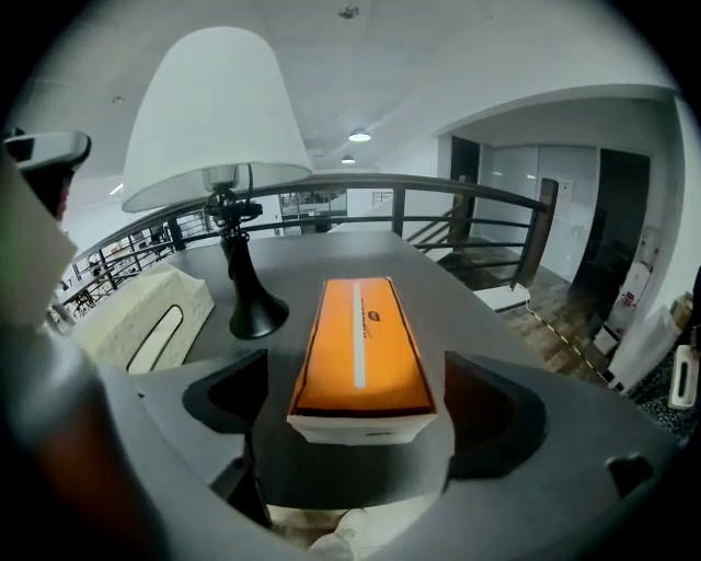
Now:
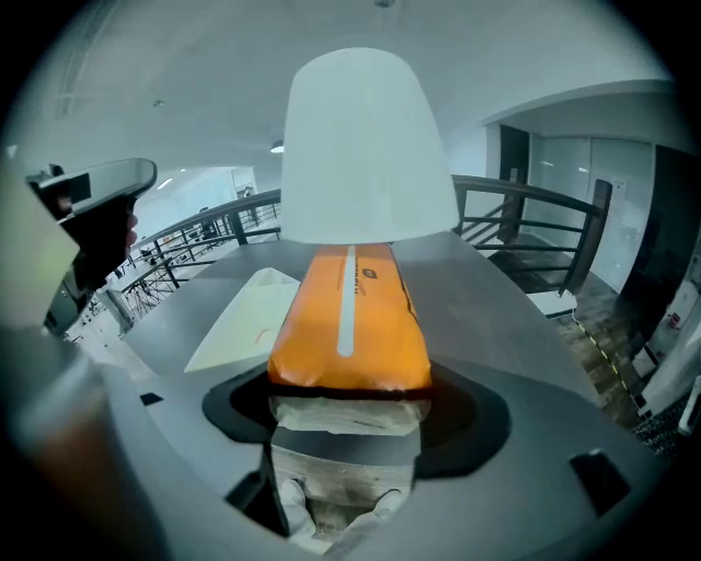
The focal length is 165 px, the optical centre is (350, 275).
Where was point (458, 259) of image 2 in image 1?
[387, 251]
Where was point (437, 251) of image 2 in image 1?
[367, 246]
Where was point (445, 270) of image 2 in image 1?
[368, 261]
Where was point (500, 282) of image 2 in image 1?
[430, 270]
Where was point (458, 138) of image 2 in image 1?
[412, 149]
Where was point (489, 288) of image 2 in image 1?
[414, 276]
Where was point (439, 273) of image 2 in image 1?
[361, 265]
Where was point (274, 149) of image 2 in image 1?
hidden
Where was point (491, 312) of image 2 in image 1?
[411, 301]
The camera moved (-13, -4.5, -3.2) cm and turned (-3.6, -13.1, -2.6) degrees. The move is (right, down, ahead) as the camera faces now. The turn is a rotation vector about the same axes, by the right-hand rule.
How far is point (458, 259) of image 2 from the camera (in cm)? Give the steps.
Same point in image 1: (387, 251)
Lens distortion: too large to triangulate
Depth: about 51.2 cm
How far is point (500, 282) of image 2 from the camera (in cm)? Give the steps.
Same point in image 1: (430, 270)
Lens distortion: too large to triangulate
Depth: about 37.2 cm
